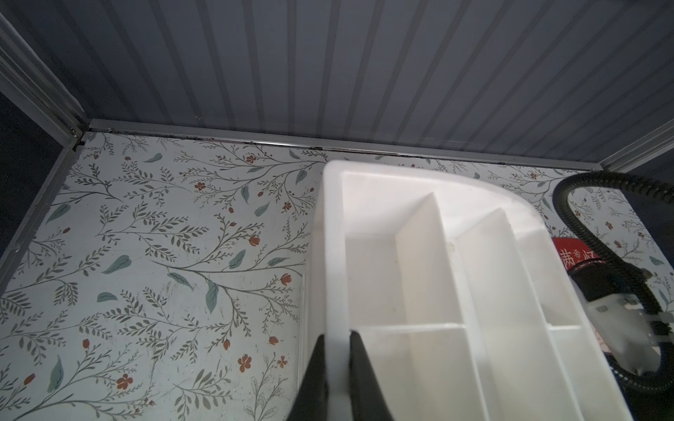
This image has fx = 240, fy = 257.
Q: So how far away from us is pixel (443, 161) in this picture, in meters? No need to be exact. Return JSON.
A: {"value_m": 0.51}
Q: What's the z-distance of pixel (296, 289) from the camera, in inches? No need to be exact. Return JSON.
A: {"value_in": 14}
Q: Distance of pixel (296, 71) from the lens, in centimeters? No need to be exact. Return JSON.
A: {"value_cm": 38}
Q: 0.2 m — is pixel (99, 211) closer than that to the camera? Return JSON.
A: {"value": false}
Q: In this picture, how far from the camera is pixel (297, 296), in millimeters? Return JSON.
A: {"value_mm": 339}
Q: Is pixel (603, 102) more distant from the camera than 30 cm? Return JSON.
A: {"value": true}
